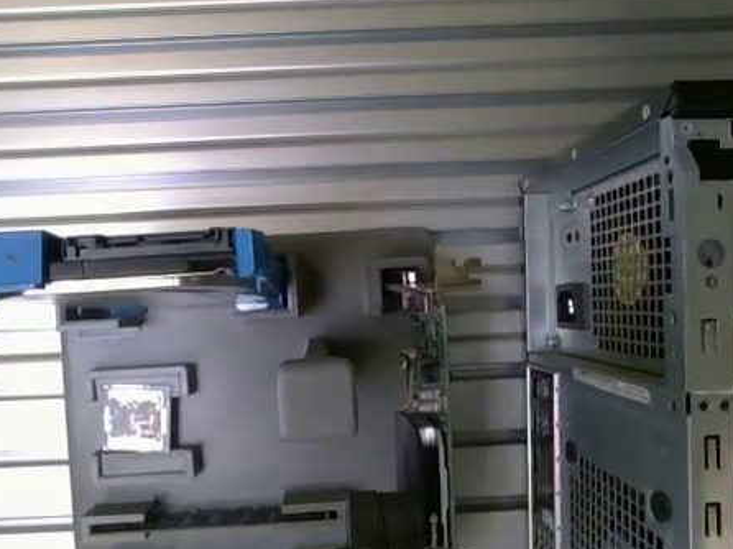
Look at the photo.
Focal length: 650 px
Out of the point at (22, 452) and the point at (669, 387), which one is the farther away?
A) the point at (22, 452) B) the point at (669, 387)
A) the point at (22, 452)
Which of the two, the point at (168, 377) or the point at (651, 503), is further from the camera?
A) the point at (651, 503) B) the point at (168, 377)
B) the point at (168, 377)
In this picture, how far from the camera is the point at (349, 411)?
A) 107.9 cm B) 38.9 cm C) 64.8 cm D) 23.3 cm
D) 23.3 cm
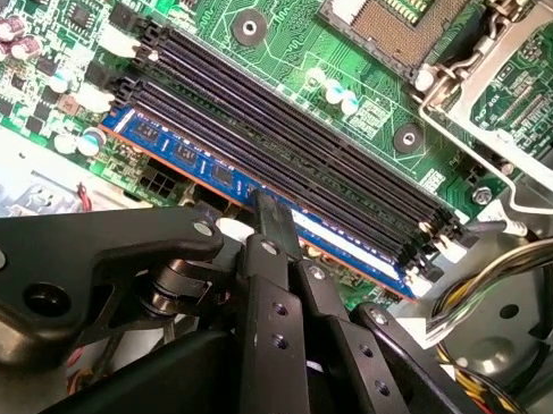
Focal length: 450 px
Which of the two, the point at (353, 124) or the point at (266, 204), is further from the camera?
A) the point at (353, 124) B) the point at (266, 204)
A) the point at (353, 124)
In this picture, how far from the camera is the point at (527, 344)?
A) 8.7 cm B) 14.7 cm C) 25.1 cm
C) 25.1 cm
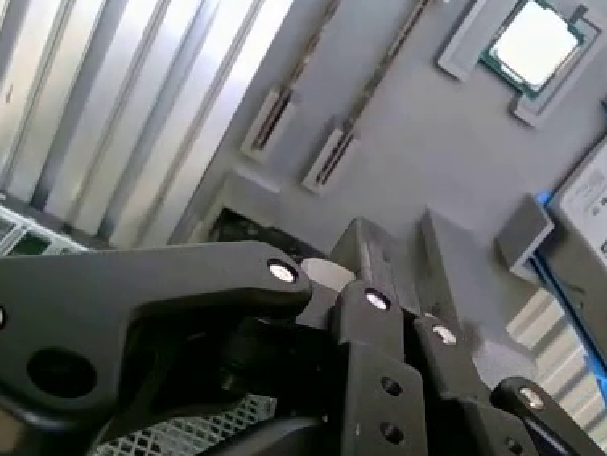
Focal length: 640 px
Which of the two, the point at (375, 432) or the point at (124, 26), is further from the camera?
A) the point at (124, 26) B) the point at (375, 432)
A) the point at (124, 26)
In this picture, how far from the camera is the point at (187, 160)?
A) 8.8 cm B) 35.6 cm C) 14.0 cm D) 22.4 cm
B) 35.6 cm
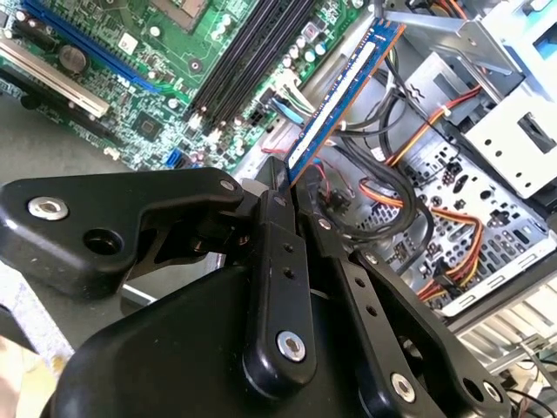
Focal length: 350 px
Which of the two, the point at (105, 183) or the point at (528, 44), is further from the camera?
A) the point at (528, 44) B) the point at (105, 183)
A) the point at (528, 44)
In this picture, how far from the camera is the point at (267, 152)?
A) 34.1 cm B) 19.9 cm
A) 34.1 cm
